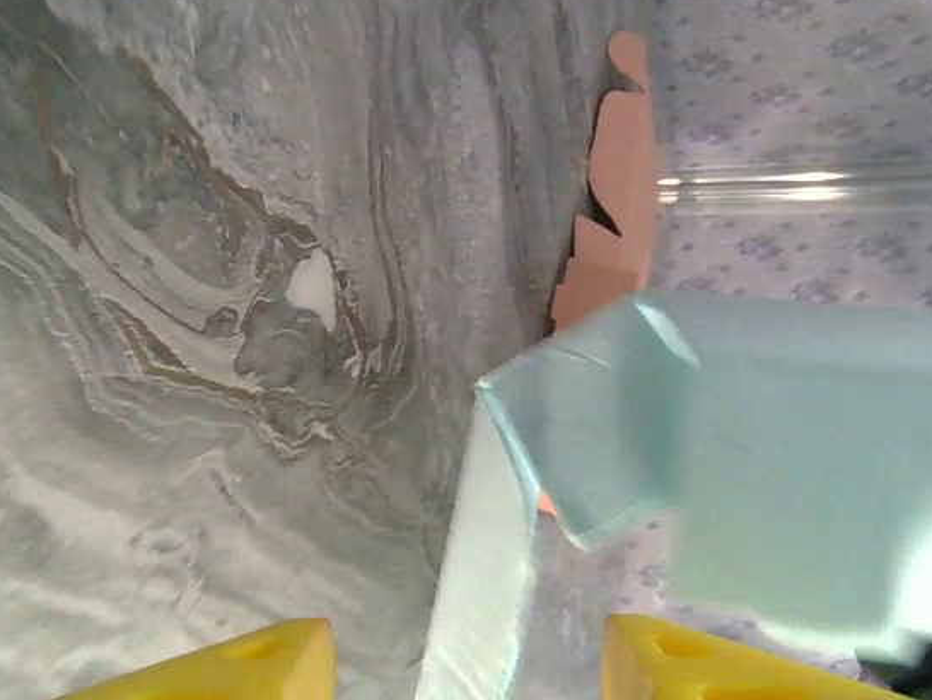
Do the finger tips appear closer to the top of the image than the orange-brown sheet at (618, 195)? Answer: No.
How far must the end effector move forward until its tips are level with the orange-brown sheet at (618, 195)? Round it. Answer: About 36 centimetres, forward only.
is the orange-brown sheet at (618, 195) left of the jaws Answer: no
